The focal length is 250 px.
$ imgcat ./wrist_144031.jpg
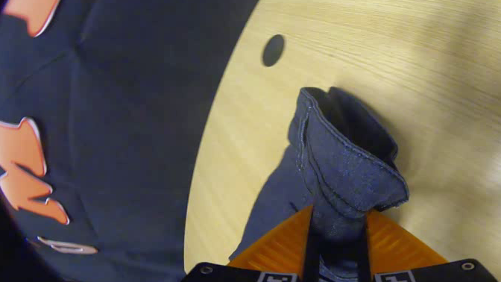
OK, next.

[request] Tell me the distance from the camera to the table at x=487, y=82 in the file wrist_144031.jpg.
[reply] 10.2cm
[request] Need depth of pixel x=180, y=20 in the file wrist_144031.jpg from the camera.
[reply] 36.5cm
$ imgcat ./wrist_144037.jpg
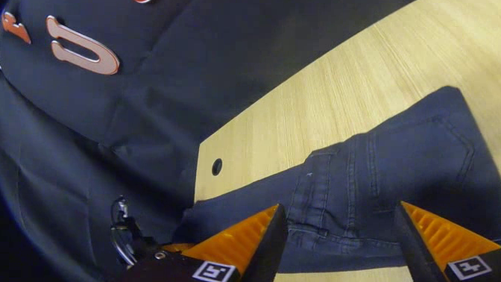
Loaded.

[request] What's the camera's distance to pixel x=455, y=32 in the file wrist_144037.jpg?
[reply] 24.1cm
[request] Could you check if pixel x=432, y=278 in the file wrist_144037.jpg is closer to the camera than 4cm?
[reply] no
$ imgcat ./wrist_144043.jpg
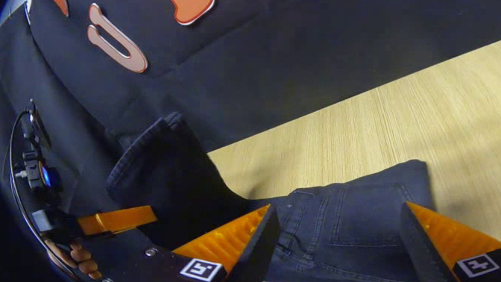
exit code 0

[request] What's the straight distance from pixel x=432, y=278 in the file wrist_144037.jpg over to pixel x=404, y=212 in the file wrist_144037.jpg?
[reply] 6.2cm
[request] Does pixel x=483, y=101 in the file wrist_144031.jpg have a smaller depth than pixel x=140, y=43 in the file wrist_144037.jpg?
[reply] yes
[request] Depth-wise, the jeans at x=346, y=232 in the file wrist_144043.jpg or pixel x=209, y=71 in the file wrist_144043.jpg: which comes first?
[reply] the jeans at x=346, y=232 in the file wrist_144043.jpg
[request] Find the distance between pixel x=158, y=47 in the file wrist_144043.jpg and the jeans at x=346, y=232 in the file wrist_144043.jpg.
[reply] 58.8cm
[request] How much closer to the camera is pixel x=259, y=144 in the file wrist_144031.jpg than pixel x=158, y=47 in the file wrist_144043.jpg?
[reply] 18.5cm
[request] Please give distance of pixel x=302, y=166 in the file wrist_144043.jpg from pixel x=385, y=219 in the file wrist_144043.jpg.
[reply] 24.5cm
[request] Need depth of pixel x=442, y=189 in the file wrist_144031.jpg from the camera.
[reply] 13.2cm
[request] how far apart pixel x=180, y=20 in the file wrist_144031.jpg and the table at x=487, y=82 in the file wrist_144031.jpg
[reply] 44.5cm
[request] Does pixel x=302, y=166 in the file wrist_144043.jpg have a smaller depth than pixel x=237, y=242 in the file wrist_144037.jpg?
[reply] no
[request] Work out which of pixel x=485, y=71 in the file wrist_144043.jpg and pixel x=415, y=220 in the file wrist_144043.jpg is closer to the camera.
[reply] pixel x=415, y=220 in the file wrist_144043.jpg
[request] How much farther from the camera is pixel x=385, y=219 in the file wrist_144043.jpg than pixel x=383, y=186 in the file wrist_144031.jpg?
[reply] 16.0cm
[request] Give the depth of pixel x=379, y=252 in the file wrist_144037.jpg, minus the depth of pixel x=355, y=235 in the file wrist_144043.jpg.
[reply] -7.5cm
